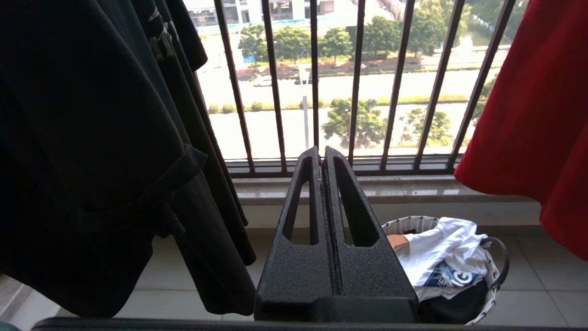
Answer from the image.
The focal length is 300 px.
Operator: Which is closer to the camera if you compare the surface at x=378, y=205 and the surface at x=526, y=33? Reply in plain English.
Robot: It looks like the surface at x=526, y=33 is nearer.
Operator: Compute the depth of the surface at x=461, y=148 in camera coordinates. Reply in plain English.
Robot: 1262 mm or so.
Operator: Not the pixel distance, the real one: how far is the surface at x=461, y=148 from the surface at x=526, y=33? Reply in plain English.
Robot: Close to 837 mm.
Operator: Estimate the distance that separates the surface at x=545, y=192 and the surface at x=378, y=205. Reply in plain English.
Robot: Close to 750 mm.
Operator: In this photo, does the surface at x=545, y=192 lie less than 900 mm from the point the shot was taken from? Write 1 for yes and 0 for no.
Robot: 1
